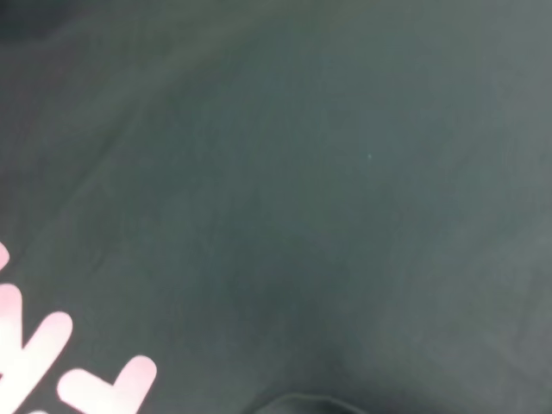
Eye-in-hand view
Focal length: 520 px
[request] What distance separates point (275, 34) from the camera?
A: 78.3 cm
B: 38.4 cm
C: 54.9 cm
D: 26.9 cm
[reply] D
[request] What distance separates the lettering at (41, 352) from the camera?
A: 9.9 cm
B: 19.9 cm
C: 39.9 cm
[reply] B
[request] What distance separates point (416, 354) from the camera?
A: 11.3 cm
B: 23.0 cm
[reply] B
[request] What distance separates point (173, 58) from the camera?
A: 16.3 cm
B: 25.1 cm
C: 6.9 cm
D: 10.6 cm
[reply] B
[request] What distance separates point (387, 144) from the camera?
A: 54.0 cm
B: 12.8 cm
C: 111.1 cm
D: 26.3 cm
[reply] D
